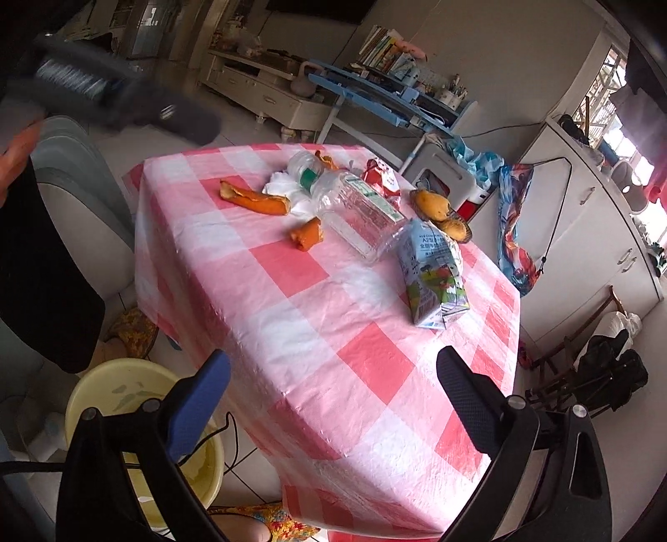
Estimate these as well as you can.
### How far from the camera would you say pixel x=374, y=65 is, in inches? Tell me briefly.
The camera sees pixel x=374, y=65 at a depth of 43.5 in.

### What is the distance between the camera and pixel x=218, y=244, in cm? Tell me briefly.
In camera coordinates, pixel x=218, y=244 has a depth of 19.8 cm.

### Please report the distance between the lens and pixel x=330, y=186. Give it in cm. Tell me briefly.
From the lens, pixel x=330, y=186 is about 26.1 cm away.

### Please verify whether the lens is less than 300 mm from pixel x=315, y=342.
yep

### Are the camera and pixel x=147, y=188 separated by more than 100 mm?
yep

